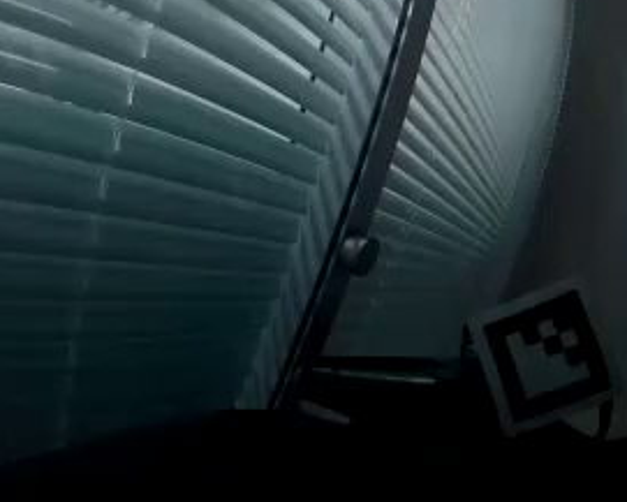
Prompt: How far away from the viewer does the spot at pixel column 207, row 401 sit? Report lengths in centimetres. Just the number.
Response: 28.3

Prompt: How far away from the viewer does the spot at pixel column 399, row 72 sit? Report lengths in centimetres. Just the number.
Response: 28.5

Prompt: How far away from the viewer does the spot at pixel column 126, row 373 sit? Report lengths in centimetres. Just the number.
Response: 21.2

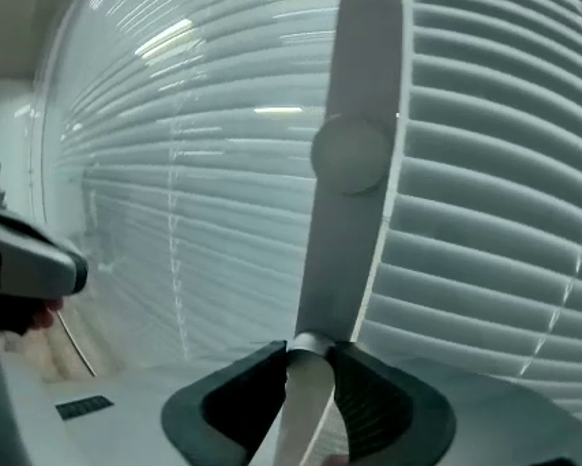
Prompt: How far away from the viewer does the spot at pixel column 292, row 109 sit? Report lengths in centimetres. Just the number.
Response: 14.7

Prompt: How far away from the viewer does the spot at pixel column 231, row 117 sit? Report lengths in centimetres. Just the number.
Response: 16.8

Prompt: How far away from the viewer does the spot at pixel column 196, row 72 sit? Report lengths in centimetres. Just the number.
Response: 17.5

